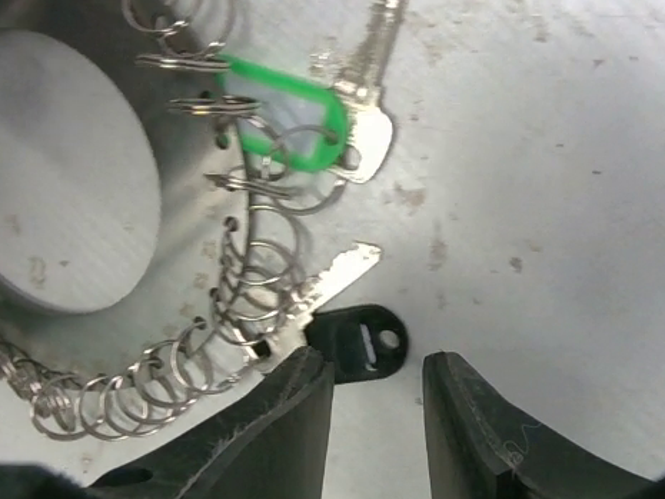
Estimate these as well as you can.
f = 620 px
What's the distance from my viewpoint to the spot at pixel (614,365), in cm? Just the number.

15.6

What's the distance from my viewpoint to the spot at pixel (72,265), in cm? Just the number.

20.6

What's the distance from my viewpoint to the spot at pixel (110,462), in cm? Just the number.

22.7

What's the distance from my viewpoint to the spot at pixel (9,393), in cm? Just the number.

23.4

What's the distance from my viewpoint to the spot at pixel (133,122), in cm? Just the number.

18.4

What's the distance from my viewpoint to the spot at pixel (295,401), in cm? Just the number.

10.5

